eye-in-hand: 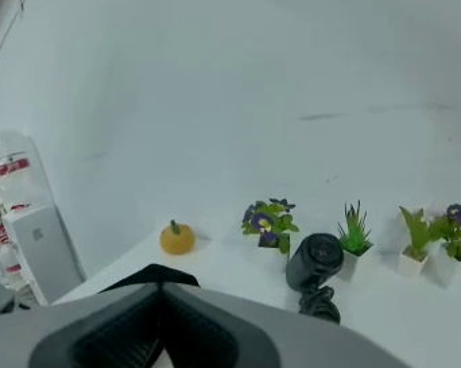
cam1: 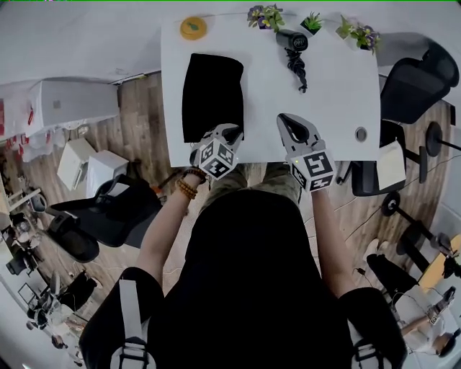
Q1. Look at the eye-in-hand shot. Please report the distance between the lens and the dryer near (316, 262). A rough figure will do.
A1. 31 cm

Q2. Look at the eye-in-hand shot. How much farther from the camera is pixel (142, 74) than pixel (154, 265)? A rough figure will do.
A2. 9 cm

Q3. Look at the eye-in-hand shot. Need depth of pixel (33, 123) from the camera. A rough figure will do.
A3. 79 cm

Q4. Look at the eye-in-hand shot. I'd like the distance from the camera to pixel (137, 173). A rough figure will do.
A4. 62 cm

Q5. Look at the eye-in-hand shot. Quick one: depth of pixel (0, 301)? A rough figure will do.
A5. 9 cm

